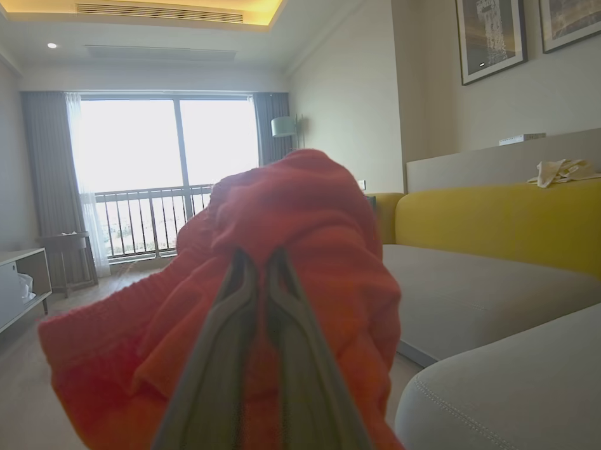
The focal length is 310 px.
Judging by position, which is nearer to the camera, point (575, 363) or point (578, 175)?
point (575, 363)

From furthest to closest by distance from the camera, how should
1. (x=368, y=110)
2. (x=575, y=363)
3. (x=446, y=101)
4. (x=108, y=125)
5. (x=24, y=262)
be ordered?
(x=108, y=125), (x=368, y=110), (x=446, y=101), (x=24, y=262), (x=575, y=363)

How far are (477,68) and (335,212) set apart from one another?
241.3 centimetres

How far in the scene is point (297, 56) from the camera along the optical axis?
135.28 inches

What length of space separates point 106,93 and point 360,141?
259.4 centimetres

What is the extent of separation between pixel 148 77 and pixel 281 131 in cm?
150.9

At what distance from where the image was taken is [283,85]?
3662 mm

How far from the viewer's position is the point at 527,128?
1.826 m

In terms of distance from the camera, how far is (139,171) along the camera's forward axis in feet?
10.616

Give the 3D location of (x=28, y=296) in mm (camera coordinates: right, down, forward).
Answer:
(-1603, 428, 1673)

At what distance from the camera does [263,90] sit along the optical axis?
11.659 ft

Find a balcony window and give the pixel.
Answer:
[170,168]

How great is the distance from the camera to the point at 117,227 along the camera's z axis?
10.274 feet

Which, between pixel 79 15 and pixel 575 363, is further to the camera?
pixel 79 15

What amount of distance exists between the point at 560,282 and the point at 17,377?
6.910 ft

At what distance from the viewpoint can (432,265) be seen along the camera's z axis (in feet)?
4.243

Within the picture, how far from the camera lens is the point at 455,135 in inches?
87.26

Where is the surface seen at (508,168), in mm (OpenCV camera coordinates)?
(1002, -277, 1580)
